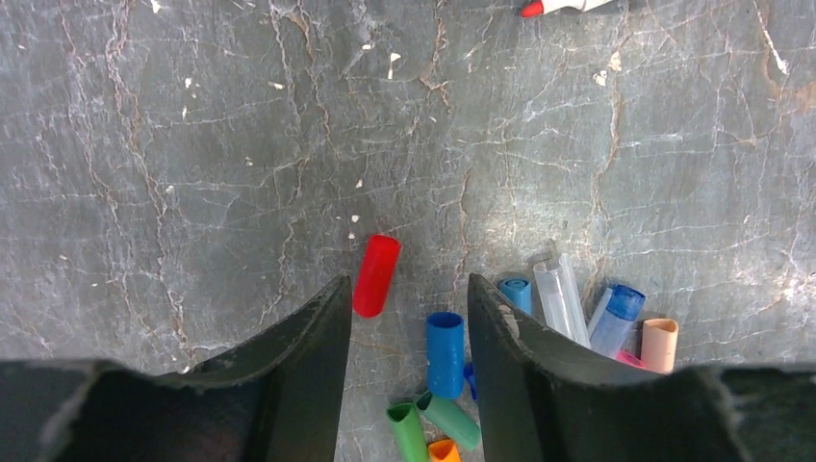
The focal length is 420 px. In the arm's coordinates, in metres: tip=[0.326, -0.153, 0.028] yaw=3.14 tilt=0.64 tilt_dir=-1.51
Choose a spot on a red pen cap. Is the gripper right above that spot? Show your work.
Red pen cap: pixel (375, 275)
Where the gripper would land: (411, 266)
Error right in the picture ≈ -0.014 m
Error up in the picture ≈ -0.001 m
Picture right, in the arm's axes = (cos(yaw), sin(yaw)) = (cos(3.14), sin(3.14)) = (-1.000, 0.002)
Picture up, in the arm's axes = (-sin(yaw), cos(yaw)) = (-0.002, -1.000)
Move = error right × picture right + error up × picture up = -0.014 × (-1.000, 0.002) + (-0.001) × (-0.002, -1.000) = (0.014, 0.001) m
Target = tip + move = (0.326, -0.153) + (0.014, 0.001) = (0.340, -0.152) m
Distance to move = √(0.014² + 0.001²) = 0.014 m
Lined up (within 0.02 m)? 0.014 < 0.02, so yes
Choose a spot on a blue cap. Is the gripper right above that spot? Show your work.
Blue cap: pixel (445, 351)
Where the gripper would land: (411, 266)
Error right in the picture ≈ 0.013 m
Error up in the picture ≈ -0.030 m
Picture right, in the arm's axes = (cos(yaw), sin(yaw)) = (cos(3.14), sin(3.14)) = (-1.000, 0.002)
Picture up, in the arm's axes = (-sin(yaw), cos(yaw)) = (-0.002, -1.000)
Move = error right × picture right + error up × picture up = 0.013 × (-1.000, 0.002) + (-0.030) × (-0.002, -1.000) = (-0.013, 0.030) m
Target = tip + move = (0.326, -0.153) + (-0.013, 0.030) = (0.313, -0.123) m
Distance to move = √((-0.013)² + 0.030²) = 0.033 m
Lined up (within 0.02 m)? 0.033 ≥ 0.02, so no
